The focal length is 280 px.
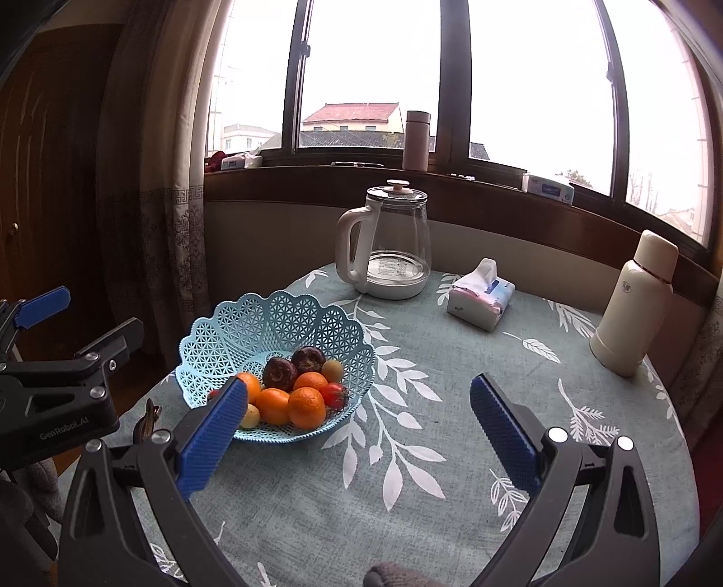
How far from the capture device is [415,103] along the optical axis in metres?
0.674

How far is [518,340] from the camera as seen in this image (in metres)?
0.401

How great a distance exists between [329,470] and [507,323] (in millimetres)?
390

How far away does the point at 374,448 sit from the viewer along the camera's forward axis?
0.242 m

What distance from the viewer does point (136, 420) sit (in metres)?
0.212

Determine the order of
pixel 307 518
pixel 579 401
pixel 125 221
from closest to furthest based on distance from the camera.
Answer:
pixel 307 518 → pixel 579 401 → pixel 125 221

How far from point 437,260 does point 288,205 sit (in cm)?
46.1

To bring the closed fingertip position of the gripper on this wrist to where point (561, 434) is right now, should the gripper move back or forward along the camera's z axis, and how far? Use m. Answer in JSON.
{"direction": "back", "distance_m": 0.068}

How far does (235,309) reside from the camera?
1.105 ft

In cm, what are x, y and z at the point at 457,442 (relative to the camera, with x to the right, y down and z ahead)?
(10.2, 15.0, 24.8)

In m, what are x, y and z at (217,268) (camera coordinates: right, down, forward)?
(-0.564, -0.116, 1.001)

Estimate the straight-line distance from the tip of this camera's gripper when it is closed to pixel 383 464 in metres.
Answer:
0.155

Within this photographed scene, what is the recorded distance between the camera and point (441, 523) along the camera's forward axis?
0.170 meters

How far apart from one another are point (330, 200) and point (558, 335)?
64.3cm

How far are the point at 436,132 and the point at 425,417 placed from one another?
74.1cm

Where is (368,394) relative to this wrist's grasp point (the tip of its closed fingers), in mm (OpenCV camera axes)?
(10, 74, 178)

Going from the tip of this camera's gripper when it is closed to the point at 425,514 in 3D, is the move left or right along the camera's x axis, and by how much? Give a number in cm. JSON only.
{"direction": "right", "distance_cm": 5.6}

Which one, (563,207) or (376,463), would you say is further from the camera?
(563,207)

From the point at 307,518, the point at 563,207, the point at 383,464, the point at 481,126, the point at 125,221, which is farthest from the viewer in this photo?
the point at 125,221

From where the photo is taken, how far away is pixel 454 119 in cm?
64.0

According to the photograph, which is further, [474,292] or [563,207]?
[563,207]

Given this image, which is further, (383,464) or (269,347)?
(269,347)

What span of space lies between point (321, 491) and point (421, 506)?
89mm

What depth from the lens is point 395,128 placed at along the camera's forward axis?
28.74 inches

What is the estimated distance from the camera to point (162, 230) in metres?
0.868

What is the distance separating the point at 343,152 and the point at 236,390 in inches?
33.08

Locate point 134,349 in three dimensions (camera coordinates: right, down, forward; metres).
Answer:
(-0.130, 0.030, 0.121)
